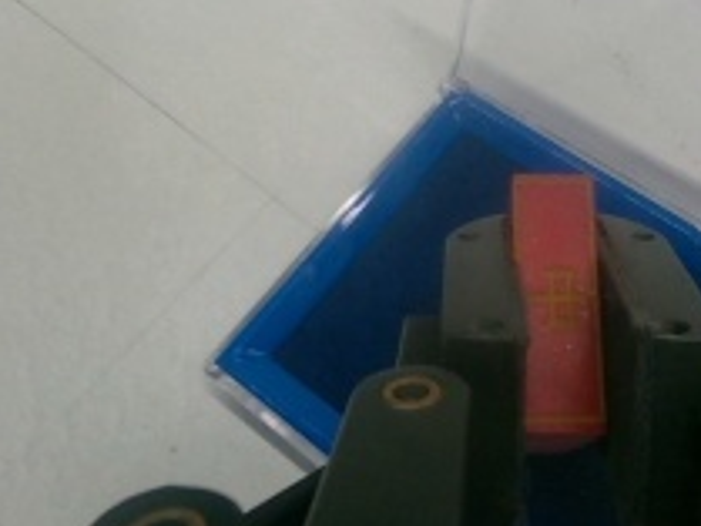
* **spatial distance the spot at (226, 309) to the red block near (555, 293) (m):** 0.104
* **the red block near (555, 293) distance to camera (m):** 0.091
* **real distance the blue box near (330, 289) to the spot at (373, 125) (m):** 0.053
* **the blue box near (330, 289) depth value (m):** 0.158
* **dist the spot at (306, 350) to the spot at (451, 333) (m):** 0.079
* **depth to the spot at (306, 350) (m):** 0.154
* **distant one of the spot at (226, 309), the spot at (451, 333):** spot at (226, 309)
